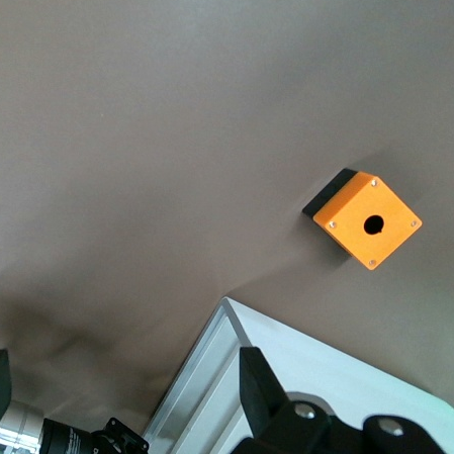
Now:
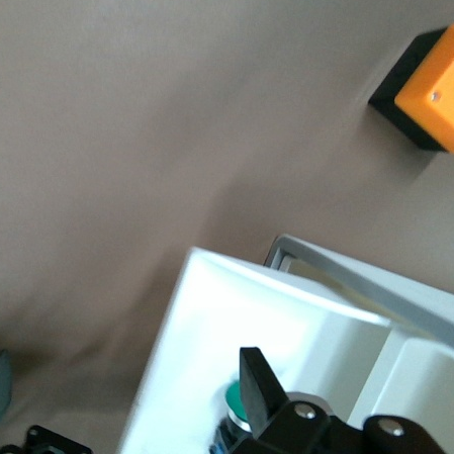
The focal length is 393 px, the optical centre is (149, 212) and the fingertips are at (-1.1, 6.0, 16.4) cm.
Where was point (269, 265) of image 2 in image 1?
[211, 320]
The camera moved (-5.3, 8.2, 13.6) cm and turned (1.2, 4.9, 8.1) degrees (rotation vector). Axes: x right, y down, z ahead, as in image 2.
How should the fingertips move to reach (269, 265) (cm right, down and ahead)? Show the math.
Same point in image 1: (211, 320)
Lens distortion: small
Without the rotation = (211, 320) rotated by (-1.2, -4.9, -8.1) degrees = (192, 320)
Disparity in x = 192 − 269 = -77 px
Pixels from centre = 192 − 149 = 43 px
Depth = (focal length × move right − pixels from centre × move ahead) / disparity = (393 × (-5.3) − 43 × 13.6) / (-77) = (-2082.9 − 584.8) / (-77) = -2667.7 / (-77) = 34.6 cm
Right of the camera = (x − centre x) × depth / focal length = (269 − 149) × 34.6 / 393 = 10.6 cm
Down from the camera = (y − centre y) × depth / focal length = (265 − 212) × 34.6 / 393 = 4.7 cm
Offset = (right, down, depth) − fingertips = (10.6, 4.7, 34.6) − (-1.1, 6.0, 16.4) = (11.7, -1.3, 18.2) cm
Between the fingers? no
